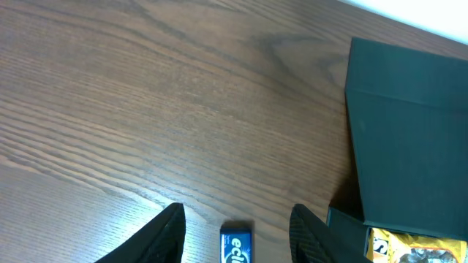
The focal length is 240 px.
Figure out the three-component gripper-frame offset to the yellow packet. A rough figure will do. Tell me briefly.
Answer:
The move is 18 centimetres right, 16 centimetres down and 11 centimetres forward.
